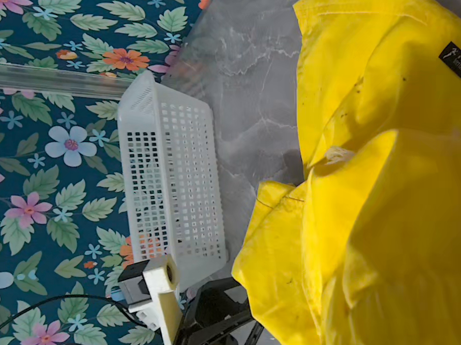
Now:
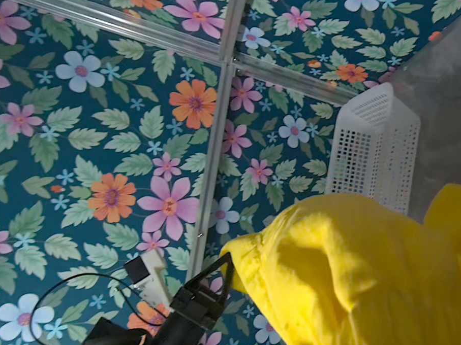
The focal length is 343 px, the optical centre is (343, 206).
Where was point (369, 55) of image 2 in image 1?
[136, 34]
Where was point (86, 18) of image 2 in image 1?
out of view
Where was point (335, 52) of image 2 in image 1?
[86, 36]
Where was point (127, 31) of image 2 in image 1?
out of view
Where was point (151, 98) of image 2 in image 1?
out of view
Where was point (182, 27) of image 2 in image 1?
out of view
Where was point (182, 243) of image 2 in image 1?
out of view
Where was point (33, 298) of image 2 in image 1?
out of view
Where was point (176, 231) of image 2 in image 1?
out of view
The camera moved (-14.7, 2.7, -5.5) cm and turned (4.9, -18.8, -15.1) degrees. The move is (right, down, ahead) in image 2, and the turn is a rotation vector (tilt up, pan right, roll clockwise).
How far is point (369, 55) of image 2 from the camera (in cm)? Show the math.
Same point in image 1: (136, 34)
Lens distortion: small, but non-square pixels can throw off triangulation
Estimated depth ≈ 84.4 cm
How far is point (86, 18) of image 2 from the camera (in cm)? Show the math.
Same point in image 1: out of view, so can't triangulate
Estimated depth ≈ 76.5 cm
